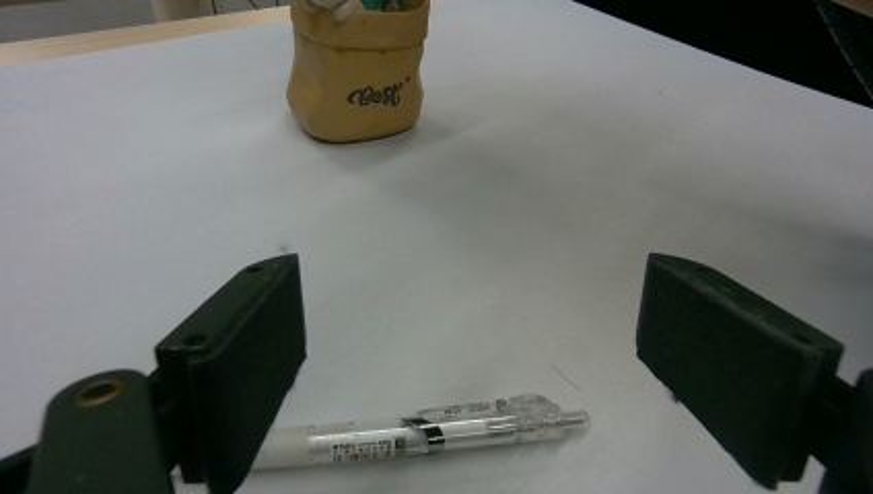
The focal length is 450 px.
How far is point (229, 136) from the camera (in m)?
0.27
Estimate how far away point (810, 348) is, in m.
0.06
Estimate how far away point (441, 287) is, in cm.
20.4
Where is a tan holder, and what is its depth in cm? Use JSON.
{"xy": [357, 77], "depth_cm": 24.6}
